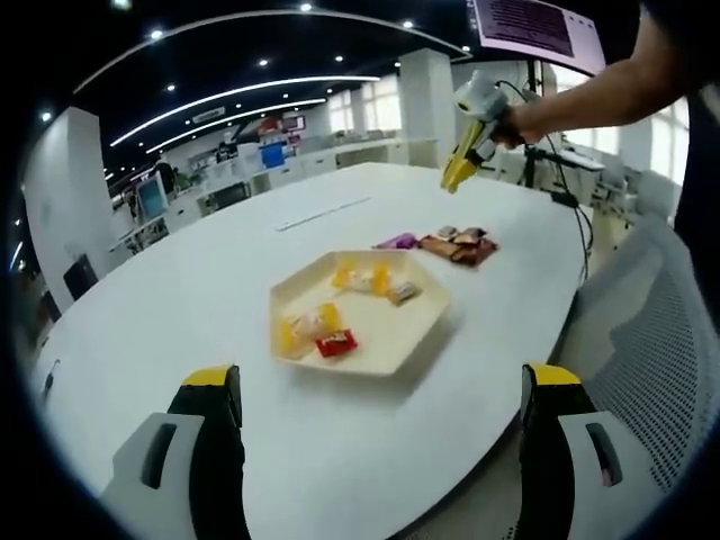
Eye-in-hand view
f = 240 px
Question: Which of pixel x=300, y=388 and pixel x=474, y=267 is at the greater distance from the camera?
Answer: pixel x=474, y=267

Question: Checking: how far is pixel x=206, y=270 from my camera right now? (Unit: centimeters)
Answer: 43.5

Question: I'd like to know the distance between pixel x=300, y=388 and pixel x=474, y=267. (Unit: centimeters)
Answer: 28.8

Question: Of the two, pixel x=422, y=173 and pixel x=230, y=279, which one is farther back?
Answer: pixel x=422, y=173

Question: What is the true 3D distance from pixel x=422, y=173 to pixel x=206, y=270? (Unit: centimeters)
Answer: 85.3

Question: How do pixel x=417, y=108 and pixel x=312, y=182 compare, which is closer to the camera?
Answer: pixel x=312, y=182

